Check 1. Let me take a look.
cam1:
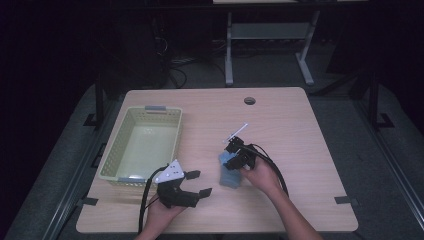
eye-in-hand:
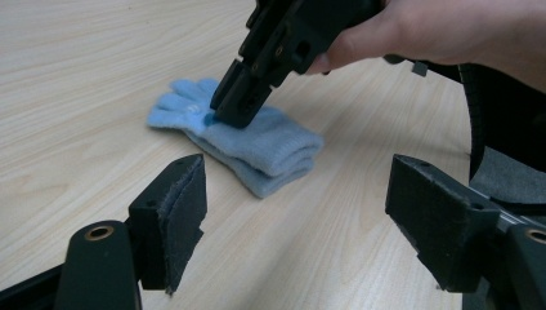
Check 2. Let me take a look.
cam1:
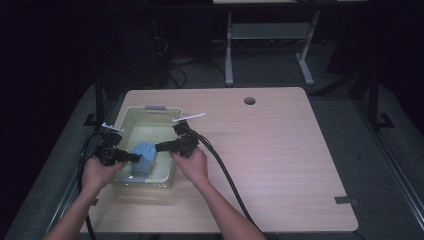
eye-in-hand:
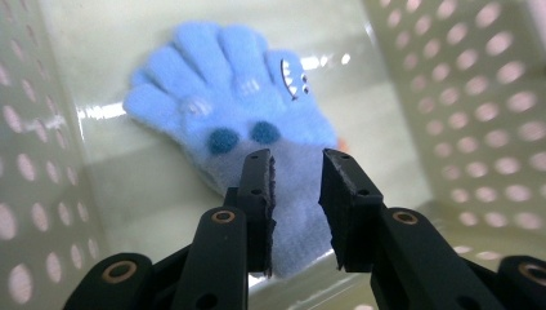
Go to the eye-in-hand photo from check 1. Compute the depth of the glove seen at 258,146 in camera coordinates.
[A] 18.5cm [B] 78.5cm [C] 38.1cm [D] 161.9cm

[A]

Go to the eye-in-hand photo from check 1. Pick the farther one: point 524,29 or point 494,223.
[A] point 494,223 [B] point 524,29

[B]

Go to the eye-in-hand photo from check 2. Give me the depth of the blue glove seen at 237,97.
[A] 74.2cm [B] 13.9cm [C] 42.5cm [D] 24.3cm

[B]

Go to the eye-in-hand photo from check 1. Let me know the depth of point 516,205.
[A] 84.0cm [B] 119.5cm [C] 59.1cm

[B]

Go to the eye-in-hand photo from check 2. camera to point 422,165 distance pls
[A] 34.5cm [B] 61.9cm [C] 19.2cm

[C]

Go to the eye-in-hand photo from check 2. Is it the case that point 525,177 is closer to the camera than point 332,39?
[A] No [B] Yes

[B]

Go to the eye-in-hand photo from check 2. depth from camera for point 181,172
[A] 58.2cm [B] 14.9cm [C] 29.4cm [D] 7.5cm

[B]

